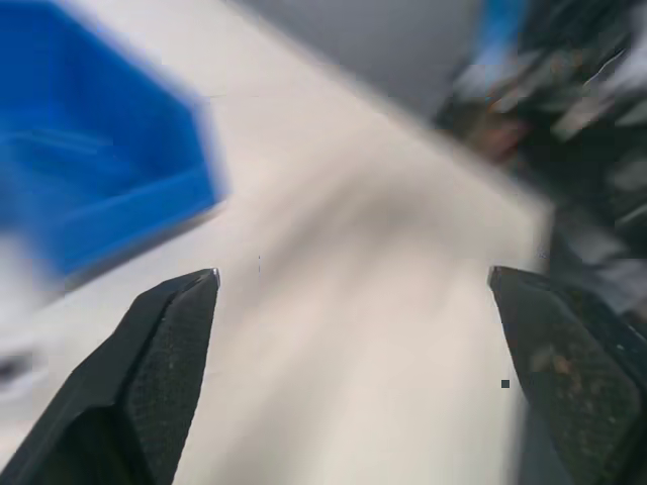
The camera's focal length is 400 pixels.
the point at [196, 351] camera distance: 8.4 centimetres
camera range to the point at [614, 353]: 6.2 centimetres
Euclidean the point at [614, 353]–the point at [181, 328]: 7.4 centimetres
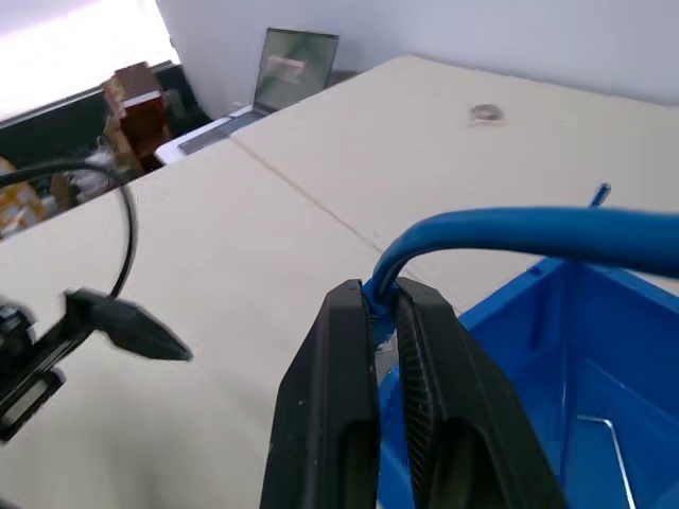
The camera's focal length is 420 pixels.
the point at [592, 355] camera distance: 27.0 centimetres
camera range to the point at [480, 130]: 57.9 centimetres
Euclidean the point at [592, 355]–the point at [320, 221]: 31.1 centimetres
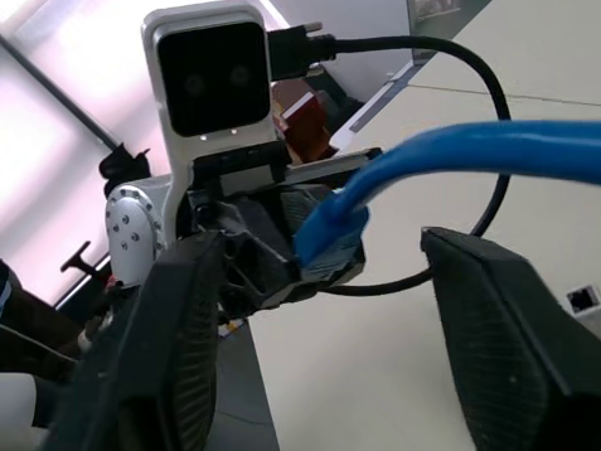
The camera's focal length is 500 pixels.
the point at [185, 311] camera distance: 6.9 centimetres
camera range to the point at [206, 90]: 18.9 centimetres
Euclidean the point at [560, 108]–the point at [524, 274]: 46.3 centimetres
